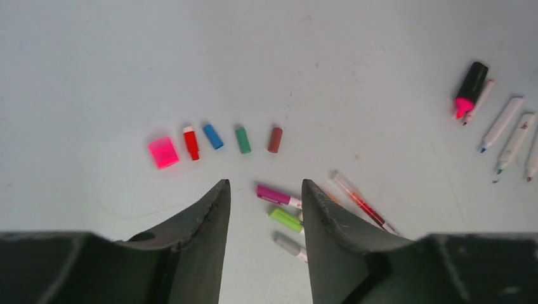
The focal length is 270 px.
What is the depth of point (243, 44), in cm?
36.3
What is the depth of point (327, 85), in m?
0.367
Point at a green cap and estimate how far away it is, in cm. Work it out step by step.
Position in the image: (240, 132)
Endpoints: (239, 127), (246, 153)
Span in pixels = √((246 − 239)² + (153 − 127)²) = 27 px
Real span ≈ 3.2 cm
Depth = focal length × real span ÷ span in pixels = 270 × 3.2 ÷ 27 = 32.0 cm
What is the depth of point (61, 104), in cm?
32.1
